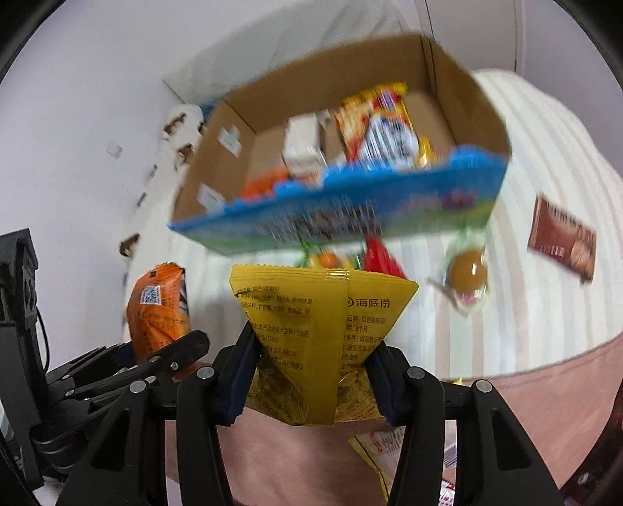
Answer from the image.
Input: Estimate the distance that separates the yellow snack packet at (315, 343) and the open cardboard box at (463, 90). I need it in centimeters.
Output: 26.4 centimeters
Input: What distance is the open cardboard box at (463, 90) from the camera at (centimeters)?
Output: 15.5 centimeters
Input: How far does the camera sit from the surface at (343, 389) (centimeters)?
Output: 9.9 centimeters
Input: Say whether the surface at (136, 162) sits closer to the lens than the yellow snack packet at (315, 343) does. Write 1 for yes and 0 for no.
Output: 0
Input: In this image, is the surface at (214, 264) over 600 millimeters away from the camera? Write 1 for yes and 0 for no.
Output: 0
